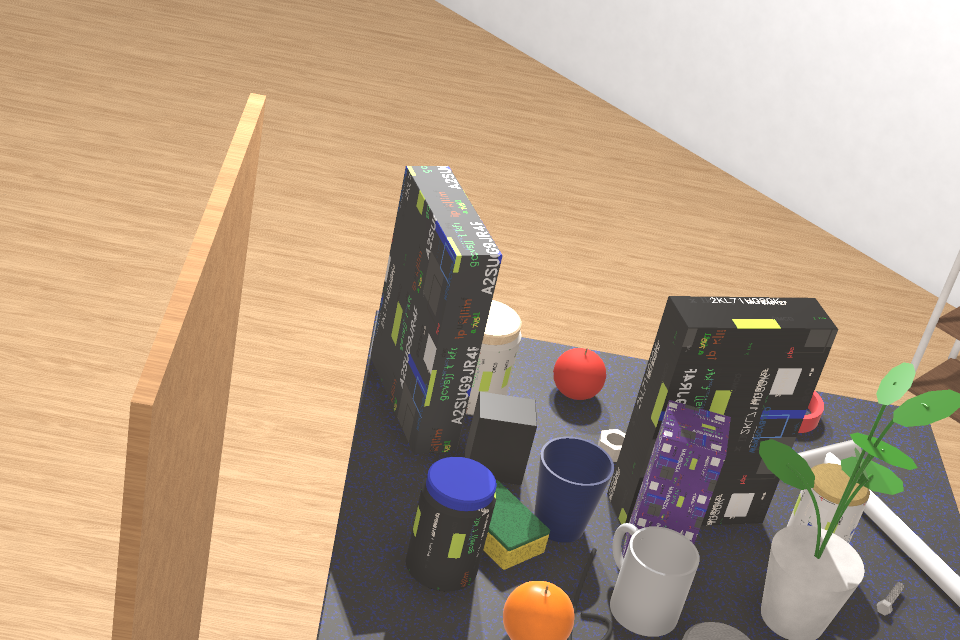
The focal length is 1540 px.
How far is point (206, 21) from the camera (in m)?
4.925
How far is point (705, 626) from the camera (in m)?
1.658
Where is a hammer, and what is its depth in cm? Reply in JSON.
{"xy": [892, 523], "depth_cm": 188.9}
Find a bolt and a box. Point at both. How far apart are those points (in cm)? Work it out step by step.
Bolt: pixel (889, 600), depth ≈ 178.7 cm
Box: pixel (434, 307), depth ≈ 177.2 cm
Gap across the image ≈ 62.8 cm
Depth gap = 178.7 - 177.2 = 1.5 cm
Distance = sqrt(gap across the image^2 + depth gap^2) = sqrt(62.8^2 + 1.5^2) = 62.8 cm
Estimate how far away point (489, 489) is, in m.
1.625
